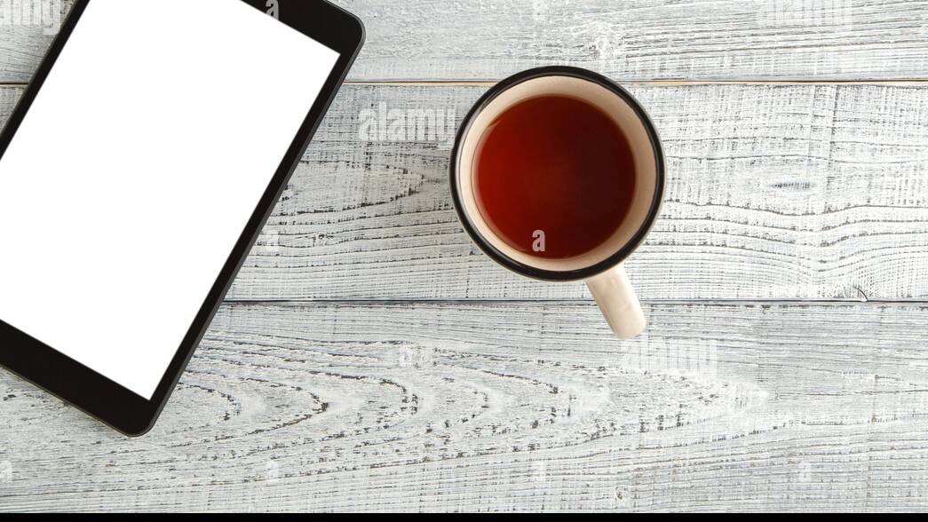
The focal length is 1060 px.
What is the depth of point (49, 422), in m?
0.484
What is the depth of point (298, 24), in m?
0.476
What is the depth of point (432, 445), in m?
0.490
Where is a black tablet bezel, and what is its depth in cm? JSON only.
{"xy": [48, 358], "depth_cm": 47.1}
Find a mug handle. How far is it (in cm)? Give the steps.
Position in the image: (618, 303)
Edges: (603, 272), (634, 335)
Apparent size = sqrt((634 - 603)^2 + (335 - 272)^2) = 70 px
True size ≈ 2.8 cm
Distance from the camera = focal length * true size / apparent size = 1060 * 2.8 / 70 = 42.4 cm
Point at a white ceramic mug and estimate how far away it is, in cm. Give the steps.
Position in the image: (624, 234)
Edges: (520, 73), (633, 334)
Apparent size = sqrt((633 - 520)^2 + (334 - 73)^2) = 284 px
True size ≈ 11.3 cm
Distance from the camera = focal length * true size / apparent size = 1060 * 11.3 / 284 = 42.2 cm
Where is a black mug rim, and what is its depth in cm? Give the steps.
Position in the image: (533, 268)
Edges: (530, 69), (586, 277)
Apparent size = sqrt((586 - 530)^2 + (277 - 69)^2) = 215 px
True size ≈ 8.4 cm
Distance from the camera = focal length * true size / apparent size = 1060 * 8.4 / 215 = 41.4 cm
